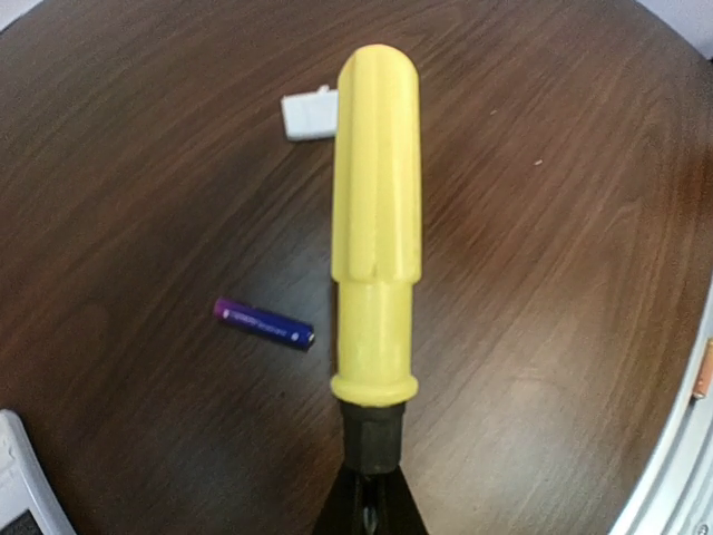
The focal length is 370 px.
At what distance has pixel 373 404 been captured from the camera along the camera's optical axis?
73 millimetres

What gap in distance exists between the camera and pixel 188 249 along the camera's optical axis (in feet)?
0.54

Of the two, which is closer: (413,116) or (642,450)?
(413,116)

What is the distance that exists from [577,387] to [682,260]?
0.423 ft

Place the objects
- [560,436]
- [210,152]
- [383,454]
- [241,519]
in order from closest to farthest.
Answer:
[383,454]
[241,519]
[560,436]
[210,152]

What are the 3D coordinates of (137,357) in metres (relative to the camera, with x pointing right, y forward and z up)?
(-0.105, 0.147, -0.036)

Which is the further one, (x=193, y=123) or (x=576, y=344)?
(x=193, y=123)

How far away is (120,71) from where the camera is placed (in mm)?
203

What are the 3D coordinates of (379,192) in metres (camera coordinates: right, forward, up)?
(0.003, 0.073, 0.017)

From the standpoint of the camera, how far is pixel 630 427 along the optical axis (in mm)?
153

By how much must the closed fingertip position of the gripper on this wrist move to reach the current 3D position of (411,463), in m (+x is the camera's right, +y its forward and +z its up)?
(0.018, 0.051, -0.025)

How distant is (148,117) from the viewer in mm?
190

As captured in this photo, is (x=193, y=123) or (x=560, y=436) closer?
(x=560, y=436)

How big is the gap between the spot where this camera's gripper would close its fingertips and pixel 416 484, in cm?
6.2

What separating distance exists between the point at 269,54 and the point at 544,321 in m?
0.23

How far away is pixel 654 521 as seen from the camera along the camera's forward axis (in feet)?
0.45

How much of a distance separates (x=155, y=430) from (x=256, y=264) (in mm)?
89

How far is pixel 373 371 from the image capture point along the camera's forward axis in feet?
0.24

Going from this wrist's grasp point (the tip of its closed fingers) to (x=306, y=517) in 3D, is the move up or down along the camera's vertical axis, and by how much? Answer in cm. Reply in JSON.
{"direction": "down", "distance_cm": 4.7}

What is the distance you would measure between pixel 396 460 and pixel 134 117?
0.773ft

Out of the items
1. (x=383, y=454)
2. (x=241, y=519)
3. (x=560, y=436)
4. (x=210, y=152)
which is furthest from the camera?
(x=210, y=152)

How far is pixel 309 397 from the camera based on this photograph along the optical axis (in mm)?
150

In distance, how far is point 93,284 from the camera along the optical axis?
15.5 cm

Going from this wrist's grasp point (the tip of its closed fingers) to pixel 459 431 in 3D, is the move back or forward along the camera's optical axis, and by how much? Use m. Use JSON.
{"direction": "forward", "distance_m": 0.056}

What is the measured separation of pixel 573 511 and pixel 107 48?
1.421 ft

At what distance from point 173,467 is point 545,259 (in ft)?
0.67

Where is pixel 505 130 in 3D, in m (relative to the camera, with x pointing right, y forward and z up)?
(0.084, 0.204, 0.088)
